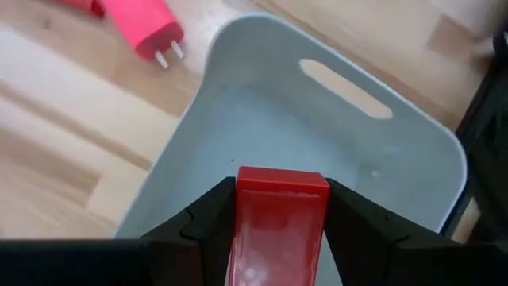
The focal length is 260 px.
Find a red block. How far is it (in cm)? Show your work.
Position in the image: (282, 214)
Endpoints: (234, 225), (322, 232)
Size in pixels = √((322 - 234)² + (232 - 225)²) = 88 px
True size ≈ 3.1 cm
Depth = focal length · true size / size in pixels = 260 · 3.1 / 88 = 9.2 cm
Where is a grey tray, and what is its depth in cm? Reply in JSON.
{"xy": [373, 160], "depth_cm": 19.0}
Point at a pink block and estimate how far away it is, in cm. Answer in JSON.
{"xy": [155, 32], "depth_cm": 15.3}
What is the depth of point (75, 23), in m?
0.176
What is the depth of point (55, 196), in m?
0.178
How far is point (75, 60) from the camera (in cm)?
17.6
